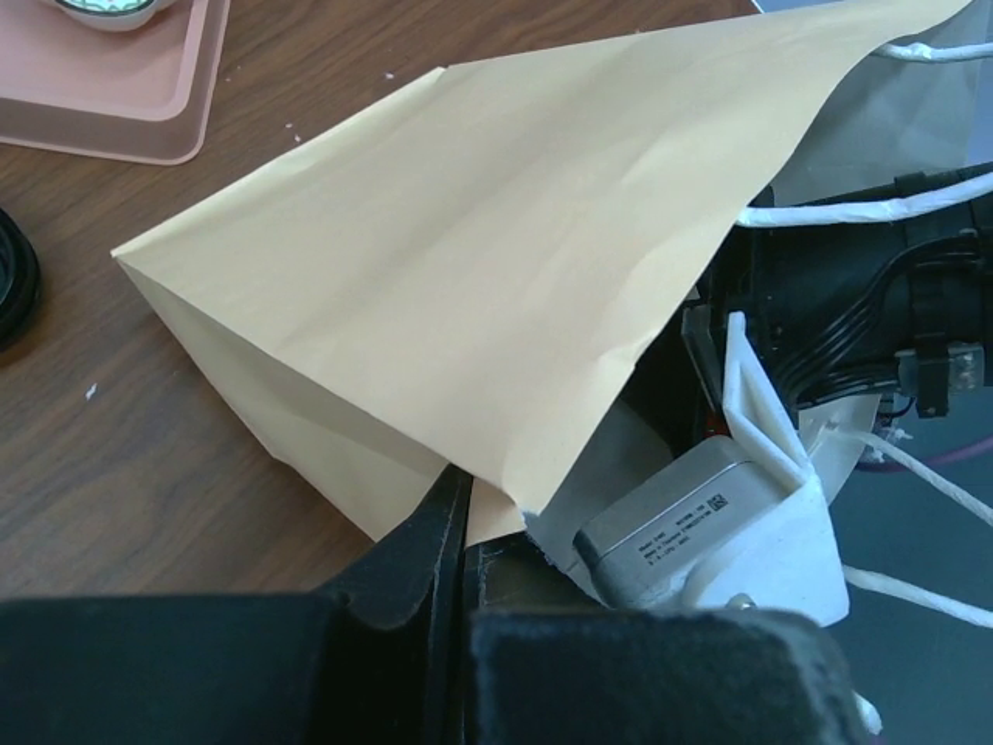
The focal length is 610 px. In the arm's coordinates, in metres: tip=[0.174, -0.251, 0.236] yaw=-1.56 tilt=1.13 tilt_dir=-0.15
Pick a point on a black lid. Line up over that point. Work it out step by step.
Black lid: at (19, 263)
Going straight down, the gripper lands at: (473, 477)
Offset right in the picture ≈ -0.176 m
Offset up in the picture ≈ 0.113 m
Picture right, in the arm's axes = (cos(yaw), sin(yaw)) = (cos(-1.56), sin(-1.56)) = (0.011, -1.000)
Picture up, in the arm's axes = (-sin(yaw), cos(yaw)) = (1.000, 0.011)
Move = offset right × picture right + offset up × picture up = -0.176 × (0.011, -1.000) + 0.113 × (1.000, 0.011) = (0.111, 0.177) m
Goal = tip + move = (0.174, -0.251) + (0.111, 0.177) = (0.285, -0.074) m
Length of the move = √(0.111² + 0.177²) = 0.209 m
Lined up to begin with (within 0.02 m)? 0.209 ≥ 0.02, so no
